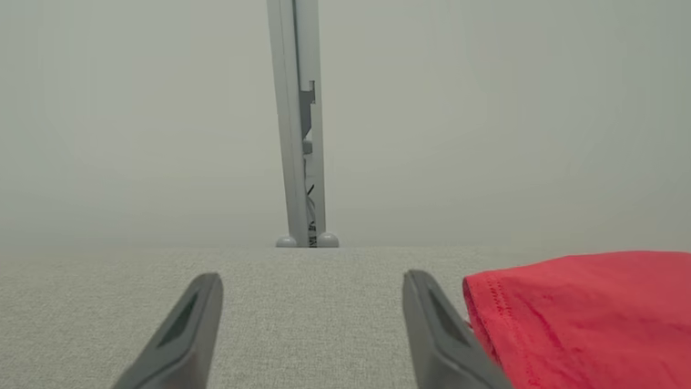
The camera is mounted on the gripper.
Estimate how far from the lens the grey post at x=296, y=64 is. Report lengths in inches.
28.2 inches
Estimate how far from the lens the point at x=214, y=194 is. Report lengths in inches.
30.7 inches
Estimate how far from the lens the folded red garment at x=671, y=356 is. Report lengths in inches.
8.9 inches
